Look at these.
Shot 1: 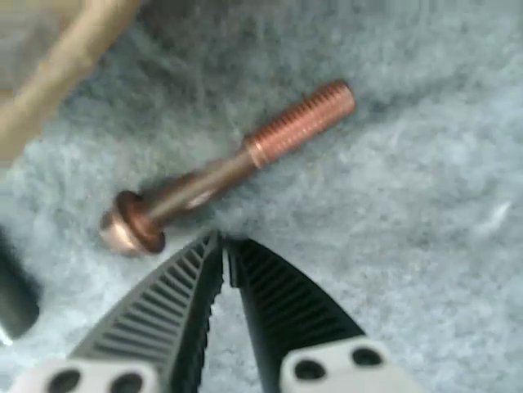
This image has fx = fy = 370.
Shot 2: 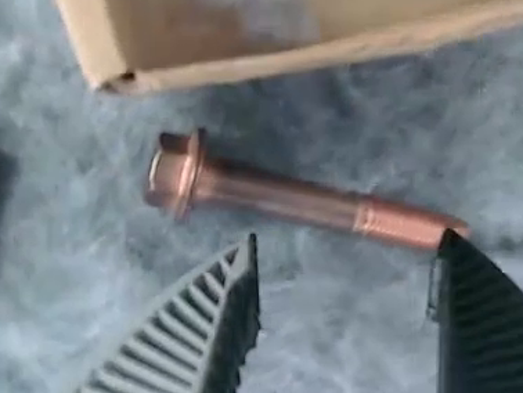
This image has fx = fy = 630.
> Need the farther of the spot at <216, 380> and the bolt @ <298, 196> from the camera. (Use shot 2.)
bolt @ <298, 196>
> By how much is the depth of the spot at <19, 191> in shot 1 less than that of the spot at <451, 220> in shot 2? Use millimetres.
20
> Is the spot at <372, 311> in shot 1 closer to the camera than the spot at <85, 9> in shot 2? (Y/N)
N.
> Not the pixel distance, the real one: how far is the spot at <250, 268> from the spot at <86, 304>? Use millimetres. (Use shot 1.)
74
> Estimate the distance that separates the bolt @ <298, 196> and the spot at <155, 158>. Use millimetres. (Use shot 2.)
31
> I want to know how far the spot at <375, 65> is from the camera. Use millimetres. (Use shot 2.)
137
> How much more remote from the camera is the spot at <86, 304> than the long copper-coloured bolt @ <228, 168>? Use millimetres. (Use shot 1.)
28
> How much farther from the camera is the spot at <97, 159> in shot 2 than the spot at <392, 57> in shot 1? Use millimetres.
27
